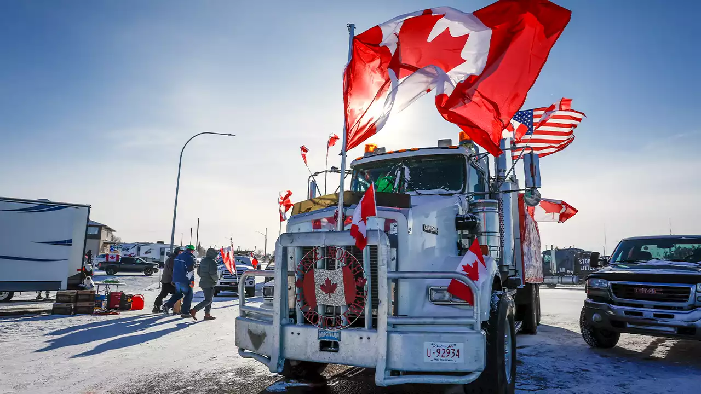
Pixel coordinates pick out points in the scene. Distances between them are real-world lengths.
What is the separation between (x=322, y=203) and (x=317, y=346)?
154 cm

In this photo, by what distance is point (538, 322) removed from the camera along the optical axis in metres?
9.22

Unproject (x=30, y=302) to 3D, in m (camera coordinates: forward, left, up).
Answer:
(14.16, 10.30, -3.40)

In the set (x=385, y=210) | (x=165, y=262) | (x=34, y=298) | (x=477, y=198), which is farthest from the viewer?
(x=34, y=298)

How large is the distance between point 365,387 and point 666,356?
5.17m

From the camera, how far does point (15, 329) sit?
8578 millimetres

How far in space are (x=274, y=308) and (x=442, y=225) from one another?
194cm

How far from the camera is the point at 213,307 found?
13.4m

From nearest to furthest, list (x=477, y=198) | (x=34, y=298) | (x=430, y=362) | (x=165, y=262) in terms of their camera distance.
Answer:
(x=430, y=362)
(x=477, y=198)
(x=165, y=262)
(x=34, y=298)

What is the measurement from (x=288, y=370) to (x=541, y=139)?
7.81 metres

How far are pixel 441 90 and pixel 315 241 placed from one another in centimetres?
284

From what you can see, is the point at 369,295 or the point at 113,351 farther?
the point at 113,351

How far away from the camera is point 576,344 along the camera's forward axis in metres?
7.87

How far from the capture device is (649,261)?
7594 mm

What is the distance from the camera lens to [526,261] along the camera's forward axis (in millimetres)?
7836

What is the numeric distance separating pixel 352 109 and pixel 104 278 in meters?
30.4

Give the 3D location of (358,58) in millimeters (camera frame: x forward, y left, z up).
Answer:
(5684, -103, 1795)

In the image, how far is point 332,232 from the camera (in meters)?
3.95

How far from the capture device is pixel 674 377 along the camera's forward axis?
561 cm

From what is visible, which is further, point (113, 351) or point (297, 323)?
point (113, 351)

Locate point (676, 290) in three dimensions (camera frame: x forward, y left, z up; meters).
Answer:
(6.42, -4.76, -1.37)

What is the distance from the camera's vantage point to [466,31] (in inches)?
221

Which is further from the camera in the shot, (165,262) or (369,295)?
(165,262)
